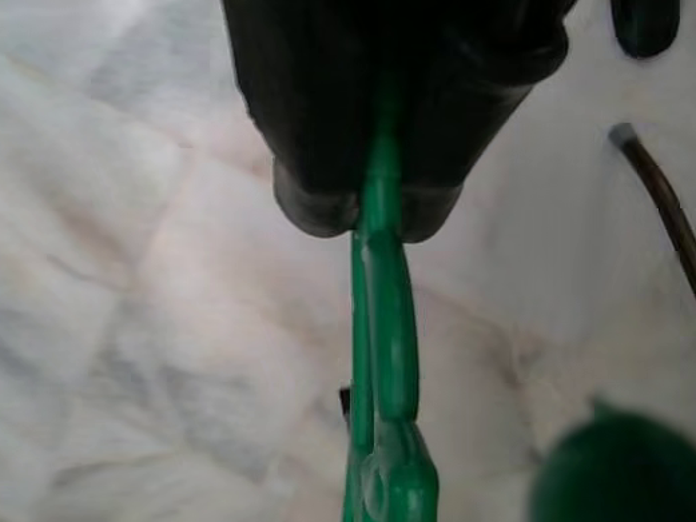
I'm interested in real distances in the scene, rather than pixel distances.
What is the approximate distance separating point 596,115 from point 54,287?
669 mm

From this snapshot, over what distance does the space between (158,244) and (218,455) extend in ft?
0.908

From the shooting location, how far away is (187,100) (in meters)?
0.617

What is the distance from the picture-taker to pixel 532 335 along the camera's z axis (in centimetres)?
64.8

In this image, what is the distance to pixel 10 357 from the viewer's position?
2.162 ft

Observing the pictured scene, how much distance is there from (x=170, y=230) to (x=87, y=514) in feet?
1.380

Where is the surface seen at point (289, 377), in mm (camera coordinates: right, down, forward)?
(-72, 142, 649)

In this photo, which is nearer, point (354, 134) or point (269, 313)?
point (354, 134)

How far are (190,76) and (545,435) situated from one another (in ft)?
2.009

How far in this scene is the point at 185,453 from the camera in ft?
2.193

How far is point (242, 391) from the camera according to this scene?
0.652 m

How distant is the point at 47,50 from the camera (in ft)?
1.997

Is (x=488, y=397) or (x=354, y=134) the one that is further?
(x=488, y=397)

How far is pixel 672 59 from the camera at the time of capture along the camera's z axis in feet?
1.984

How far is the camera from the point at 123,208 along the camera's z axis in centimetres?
63.0

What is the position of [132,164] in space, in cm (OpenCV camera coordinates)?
(-25.3, -11.3, 62.5)
